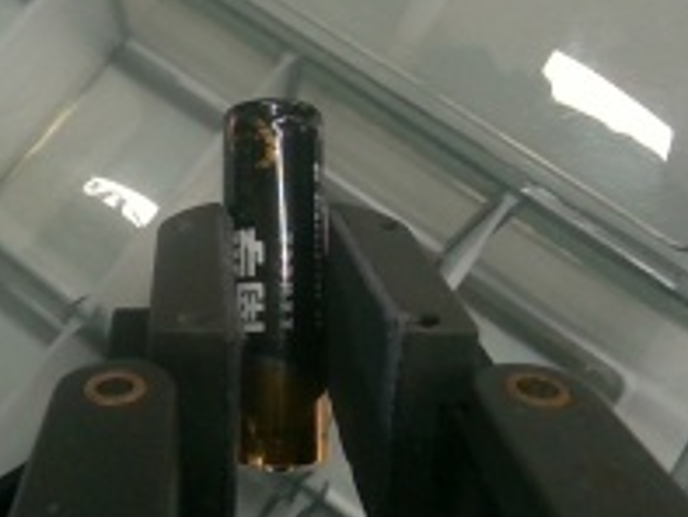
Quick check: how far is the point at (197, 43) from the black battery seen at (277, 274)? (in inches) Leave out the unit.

4.0

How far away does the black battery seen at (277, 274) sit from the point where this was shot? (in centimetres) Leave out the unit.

9.0

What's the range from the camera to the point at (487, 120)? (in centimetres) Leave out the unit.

18.8

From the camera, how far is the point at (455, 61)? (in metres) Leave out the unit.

0.192

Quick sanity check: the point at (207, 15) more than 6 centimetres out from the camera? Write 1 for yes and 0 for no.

1

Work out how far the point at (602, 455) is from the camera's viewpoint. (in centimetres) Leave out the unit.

6.6

